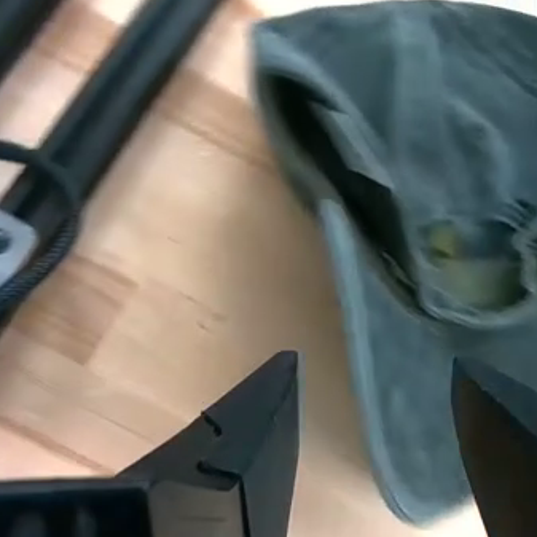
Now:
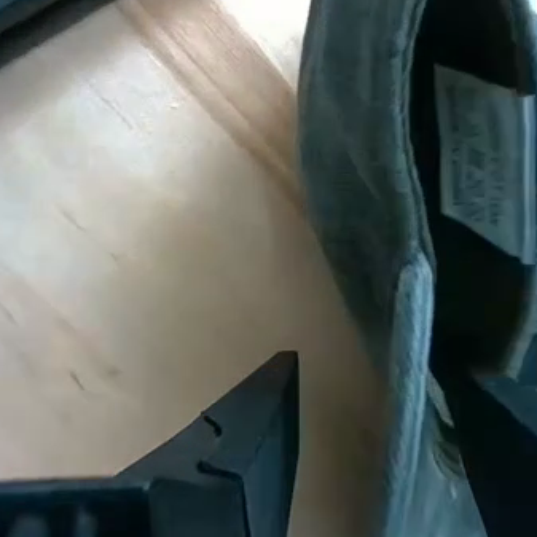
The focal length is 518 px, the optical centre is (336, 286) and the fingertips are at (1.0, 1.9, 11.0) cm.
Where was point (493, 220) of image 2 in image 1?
[365, 166]
